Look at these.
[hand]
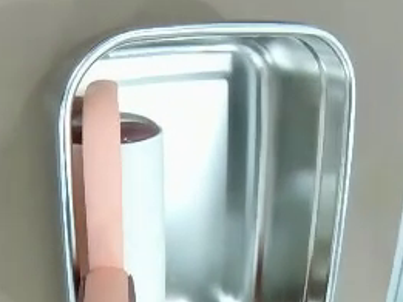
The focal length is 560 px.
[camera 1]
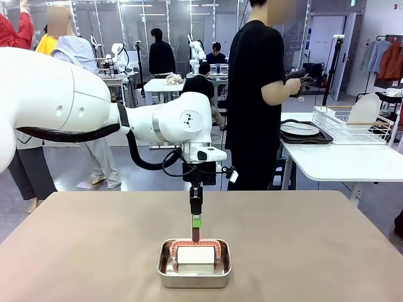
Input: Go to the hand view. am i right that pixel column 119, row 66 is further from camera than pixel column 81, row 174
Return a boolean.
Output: True
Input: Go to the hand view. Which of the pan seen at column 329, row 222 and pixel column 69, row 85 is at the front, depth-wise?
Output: Pretty sure it's pixel column 69, row 85.
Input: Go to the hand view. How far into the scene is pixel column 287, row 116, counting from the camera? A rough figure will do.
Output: I'd say 263 millimetres.
